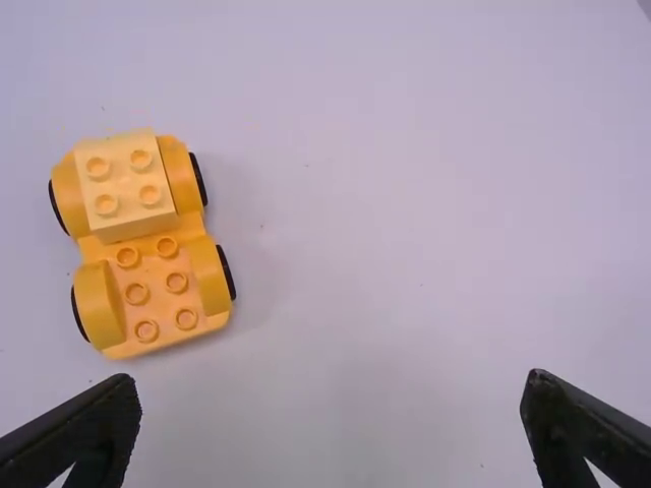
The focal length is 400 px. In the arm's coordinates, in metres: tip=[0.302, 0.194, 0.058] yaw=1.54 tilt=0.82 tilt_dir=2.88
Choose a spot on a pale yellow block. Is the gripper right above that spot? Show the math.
Pale yellow block: at (120, 170)
Going straight down, the gripper lands at: (281, 393)
Offset right in the picture ~ -0.072 m
Offset up in the picture ~ 0.084 m
Picture right, in the arm's axes = (cos(yaw), sin(yaw)) = (cos(1.54), sin(1.54)) = (0.031, 1.000)
Picture up, in the arm's axes = (-sin(yaw), cos(yaw)) = (-1.000, 0.031)
Move = offset right * picture right + offset up * picture up = -0.072 * (0.031, 1.000) + 0.084 * (-1.000, 0.031) = (-0.086, -0.069) m
New position = tip + move = (0.302, 0.194) + (-0.086, -0.069) = (0.216, 0.125) m
Length of the move = sqrt((-0.086)**2 + (-0.069)**2) = 0.110 m
Lined up (within 0.02 m)? 0.110 >= 0.02, so no
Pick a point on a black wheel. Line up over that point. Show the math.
Black wheel: at (220, 251)
Going straight down, the gripper lands at: (281, 393)
Offset right in the picture ~ -0.032 m
Offset up in the picture ~ 0.059 m
Picture right, in the arm's axes = (cos(yaw), sin(yaw)) = (cos(1.54), sin(1.54)) = (0.031, 1.000)
Picture up, in the arm's axes = (-sin(yaw), cos(yaw)) = (-1.000, 0.031)
Move = offset right * picture right + offset up * picture up = -0.032 * (0.031, 1.000) + 0.059 * (-1.000, 0.031) = (-0.060, -0.030) m
New position = tip + move = (0.302, 0.194) + (-0.060, -0.030) = (0.242, 0.164) m
Length of the move = sqrt((-0.060)**2 + (-0.030)**2) = 0.067 m
Lined up before moving (within 0.02 m)? 0.067 >= 0.02, so no
